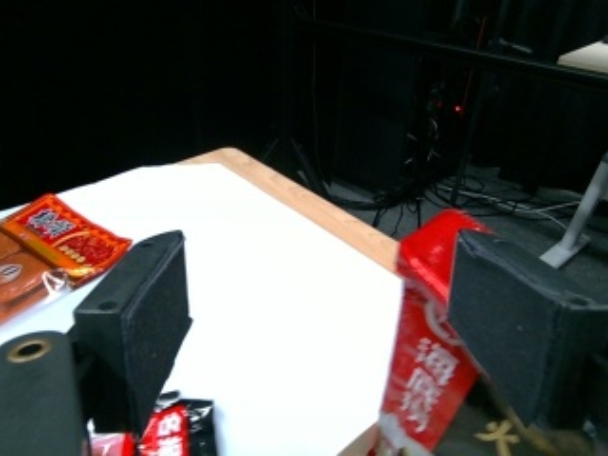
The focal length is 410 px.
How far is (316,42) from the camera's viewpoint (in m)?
1.468

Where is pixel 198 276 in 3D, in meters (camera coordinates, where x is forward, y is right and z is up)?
(0.456, -0.118, -0.054)

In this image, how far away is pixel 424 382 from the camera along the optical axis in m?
0.209

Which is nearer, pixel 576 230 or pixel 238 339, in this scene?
pixel 238 339

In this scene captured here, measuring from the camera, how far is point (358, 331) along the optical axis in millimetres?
402

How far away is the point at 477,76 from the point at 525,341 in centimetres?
207.7

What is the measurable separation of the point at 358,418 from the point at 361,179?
5.099ft

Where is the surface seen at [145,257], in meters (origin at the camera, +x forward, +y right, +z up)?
(0.083, -0.032, -0.006)

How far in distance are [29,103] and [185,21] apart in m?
0.520

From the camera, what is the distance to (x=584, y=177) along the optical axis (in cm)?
186.5

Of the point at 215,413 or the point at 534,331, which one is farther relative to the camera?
the point at 215,413

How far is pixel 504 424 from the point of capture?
0.589ft

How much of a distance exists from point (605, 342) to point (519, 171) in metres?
2.189

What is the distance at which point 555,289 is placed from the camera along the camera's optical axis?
2.82 inches

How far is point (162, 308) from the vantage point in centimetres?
7.9

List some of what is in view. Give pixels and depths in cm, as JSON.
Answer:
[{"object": "packet", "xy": [426, 350], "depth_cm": 20.4}]

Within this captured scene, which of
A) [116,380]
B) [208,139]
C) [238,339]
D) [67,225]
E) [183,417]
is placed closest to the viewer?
[116,380]

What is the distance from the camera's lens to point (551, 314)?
0.069 meters
